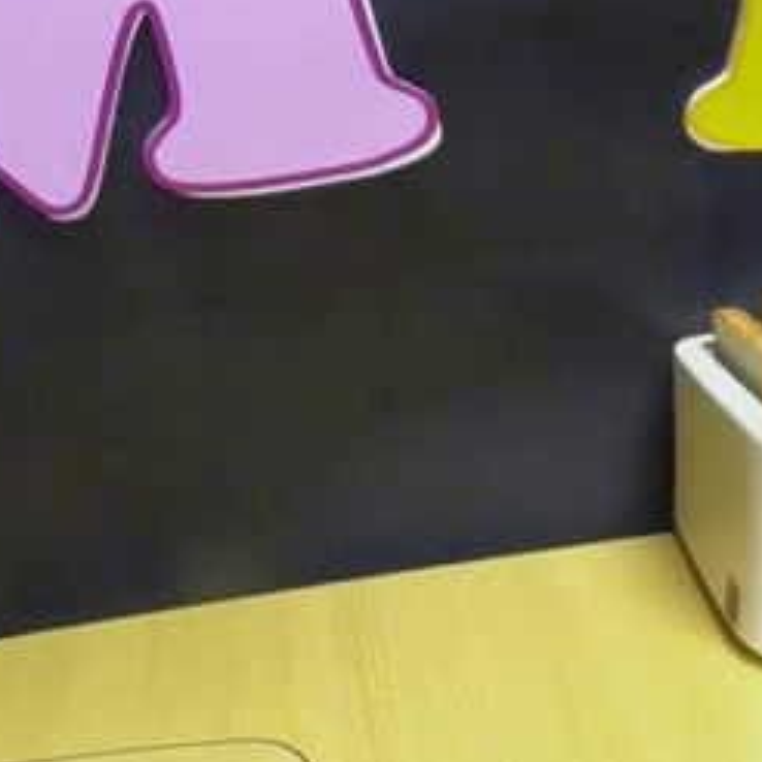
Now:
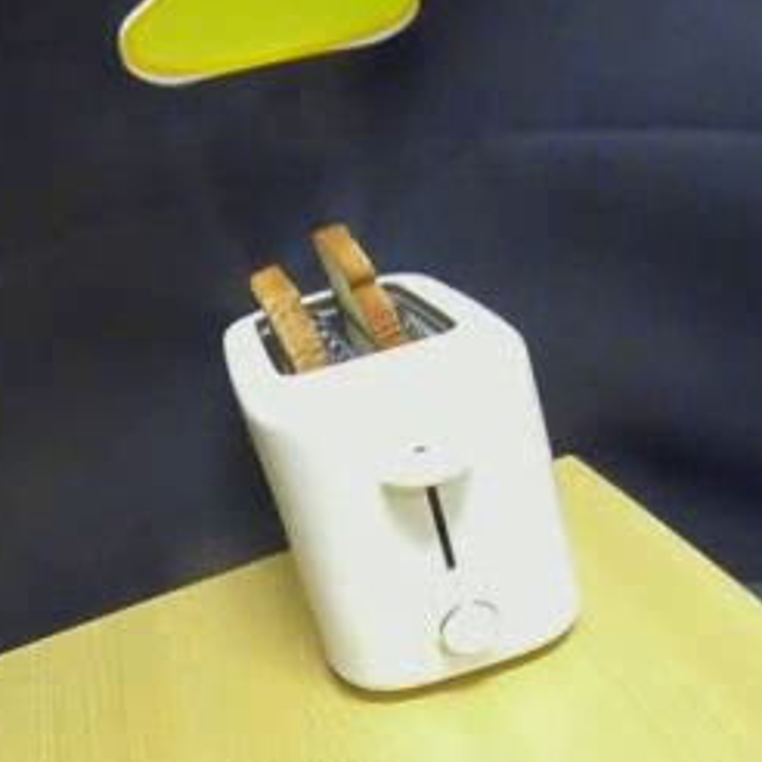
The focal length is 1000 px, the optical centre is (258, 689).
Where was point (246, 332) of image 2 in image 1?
[698, 354]
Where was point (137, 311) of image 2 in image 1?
[610, 314]
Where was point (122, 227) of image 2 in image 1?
[631, 247]
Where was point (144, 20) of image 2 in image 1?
[710, 94]
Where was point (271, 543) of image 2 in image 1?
[659, 524]
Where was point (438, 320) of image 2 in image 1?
out of view
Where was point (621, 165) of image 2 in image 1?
out of view
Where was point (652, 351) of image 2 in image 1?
out of view
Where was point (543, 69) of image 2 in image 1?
out of view
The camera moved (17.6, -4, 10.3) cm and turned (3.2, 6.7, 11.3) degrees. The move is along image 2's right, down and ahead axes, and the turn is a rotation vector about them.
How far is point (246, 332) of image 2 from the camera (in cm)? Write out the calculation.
Match in image 1: (698, 354)
Lens distortion: too large to triangulate
Depth by eye ≈ 50.1 cm
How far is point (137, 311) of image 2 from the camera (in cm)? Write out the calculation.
Match in image 1: (610, 314)
Lens distortion: too large to triangulate
Depth by eye ≈ 49.2 cm
